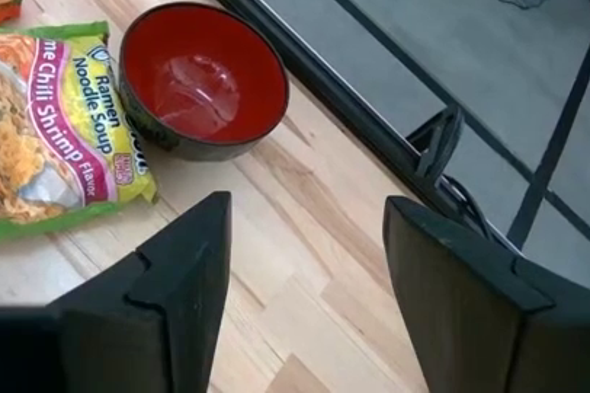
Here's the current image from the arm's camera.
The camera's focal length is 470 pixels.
1. Relative to the hand, does the red bowl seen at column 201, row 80 fall on the left or right?
(1) right
(2) left
2
2. How far in front of the end effector tip, along its axis, is the red bowl?
(1) 24 centimetres
(2) 76 centimetres
(3) 42 centimetres
1
